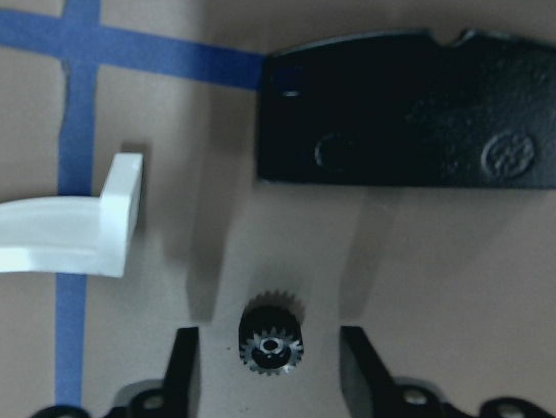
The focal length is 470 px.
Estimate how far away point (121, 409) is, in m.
0.116
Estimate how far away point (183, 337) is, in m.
0.148
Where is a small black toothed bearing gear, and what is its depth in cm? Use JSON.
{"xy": [271, 350], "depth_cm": 16.4}
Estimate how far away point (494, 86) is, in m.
0.126
